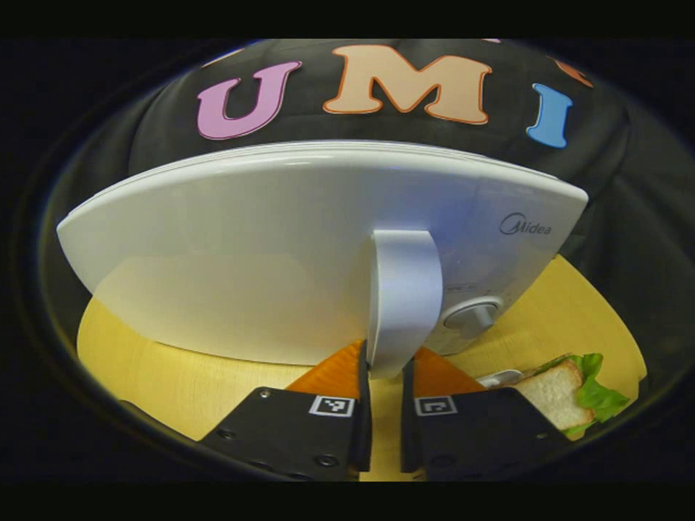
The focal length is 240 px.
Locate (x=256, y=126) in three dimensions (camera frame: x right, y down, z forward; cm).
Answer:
(-23.1, -35.4, 43.1)

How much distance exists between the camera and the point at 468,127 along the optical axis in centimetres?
40.7

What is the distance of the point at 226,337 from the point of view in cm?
17.8

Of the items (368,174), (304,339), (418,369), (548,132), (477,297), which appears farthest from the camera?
(548,132)

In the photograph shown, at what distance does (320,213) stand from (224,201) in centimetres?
4.3

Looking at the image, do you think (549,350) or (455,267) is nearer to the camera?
(455,267)

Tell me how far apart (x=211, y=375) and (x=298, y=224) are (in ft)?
0.81

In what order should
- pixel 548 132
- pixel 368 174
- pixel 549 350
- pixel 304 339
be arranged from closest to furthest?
pixel 368 174, pixel 304 339, pixel 549 350, pixel 548 132

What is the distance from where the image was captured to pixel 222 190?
0.08 meters

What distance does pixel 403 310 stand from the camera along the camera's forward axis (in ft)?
0.27

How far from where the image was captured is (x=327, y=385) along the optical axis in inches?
3.65

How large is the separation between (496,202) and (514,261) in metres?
0.05

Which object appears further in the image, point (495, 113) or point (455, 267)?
point (495, 113)

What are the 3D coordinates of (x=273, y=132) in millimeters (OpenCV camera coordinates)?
(-184, -331, 436)

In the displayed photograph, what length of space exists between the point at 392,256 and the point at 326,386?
73 millimetres

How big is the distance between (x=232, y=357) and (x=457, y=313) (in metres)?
0.24

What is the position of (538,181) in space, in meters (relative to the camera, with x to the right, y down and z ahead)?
(0.089, -0.045, 0.076)

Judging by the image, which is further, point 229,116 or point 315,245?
point 229,116

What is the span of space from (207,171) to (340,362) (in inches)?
4.91

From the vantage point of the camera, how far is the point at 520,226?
9.1cm

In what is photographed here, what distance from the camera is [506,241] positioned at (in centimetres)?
9.8

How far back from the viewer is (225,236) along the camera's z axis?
10.0cm

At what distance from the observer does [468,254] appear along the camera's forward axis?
10.4 centimetres
